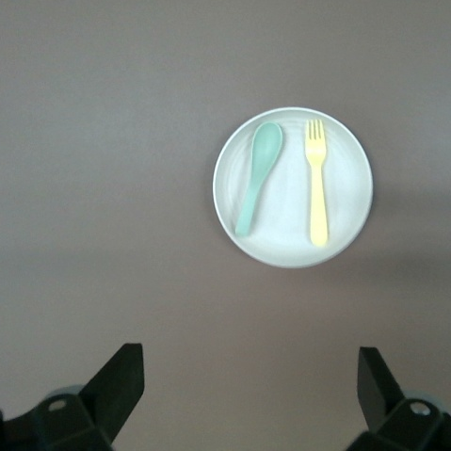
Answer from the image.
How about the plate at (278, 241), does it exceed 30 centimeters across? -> no
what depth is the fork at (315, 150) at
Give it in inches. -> 18 inches
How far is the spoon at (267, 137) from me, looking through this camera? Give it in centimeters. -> 46 centimeters
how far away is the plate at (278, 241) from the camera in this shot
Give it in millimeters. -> 488 millimeters
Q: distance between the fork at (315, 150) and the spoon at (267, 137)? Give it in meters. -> 0.06 meters
